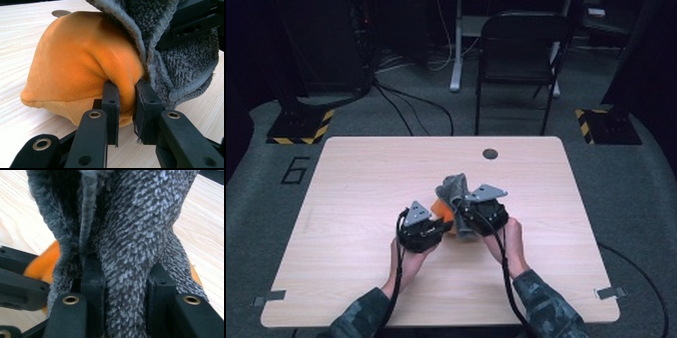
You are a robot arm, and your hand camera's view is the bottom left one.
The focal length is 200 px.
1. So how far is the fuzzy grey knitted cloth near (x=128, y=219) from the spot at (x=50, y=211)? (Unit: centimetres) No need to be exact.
3
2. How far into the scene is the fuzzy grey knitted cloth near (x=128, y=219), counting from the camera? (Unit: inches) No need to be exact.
3
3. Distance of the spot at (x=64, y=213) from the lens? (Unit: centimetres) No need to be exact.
8
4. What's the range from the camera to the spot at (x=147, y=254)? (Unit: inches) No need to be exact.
3
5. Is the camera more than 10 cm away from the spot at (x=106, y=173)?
no
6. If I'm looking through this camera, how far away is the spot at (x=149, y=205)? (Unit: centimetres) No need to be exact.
7
